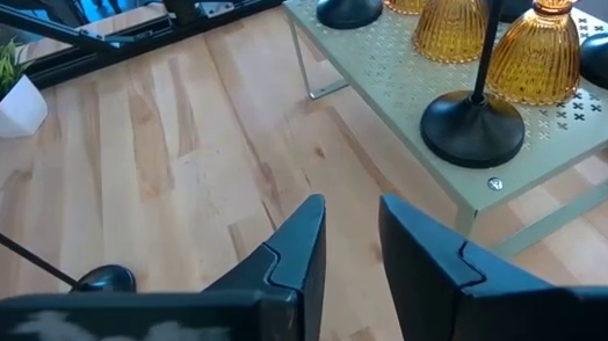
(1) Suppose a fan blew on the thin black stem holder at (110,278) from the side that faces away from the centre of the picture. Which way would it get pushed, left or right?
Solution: Right.
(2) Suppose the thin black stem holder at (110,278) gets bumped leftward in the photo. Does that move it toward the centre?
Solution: No.
